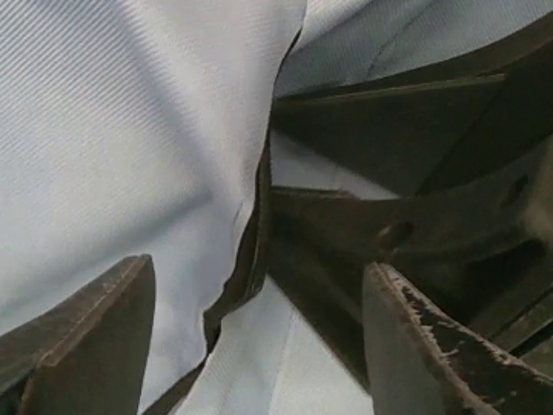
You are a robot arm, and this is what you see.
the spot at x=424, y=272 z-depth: 14.4 cm.
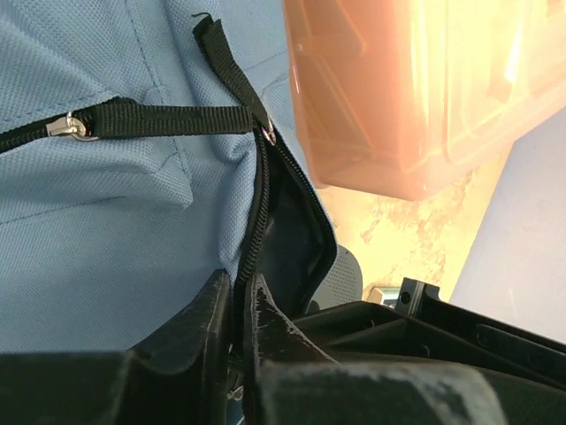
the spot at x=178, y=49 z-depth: 15.7 cm.
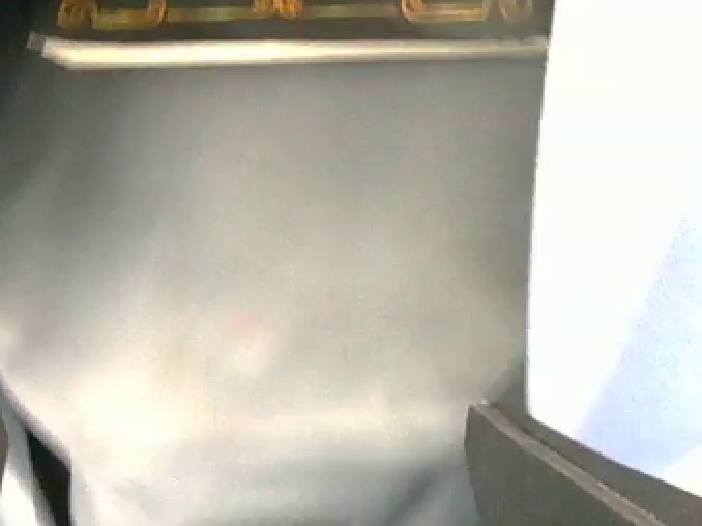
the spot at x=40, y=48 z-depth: 26.3 cm.
